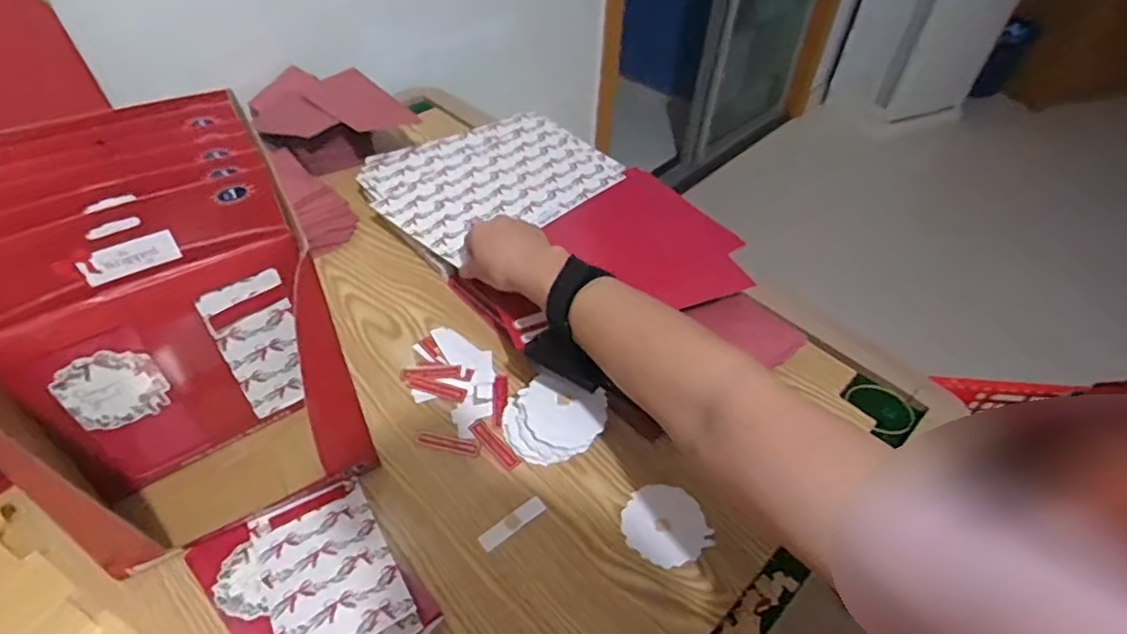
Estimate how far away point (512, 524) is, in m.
0.50
